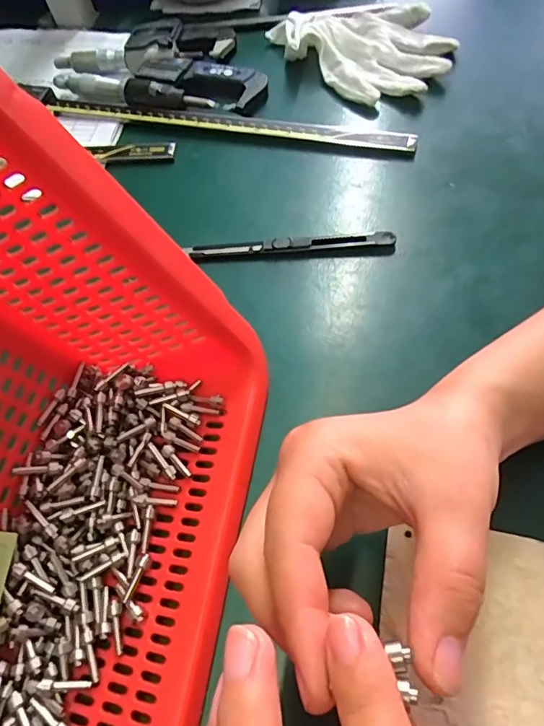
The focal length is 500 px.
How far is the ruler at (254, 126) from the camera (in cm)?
39.9
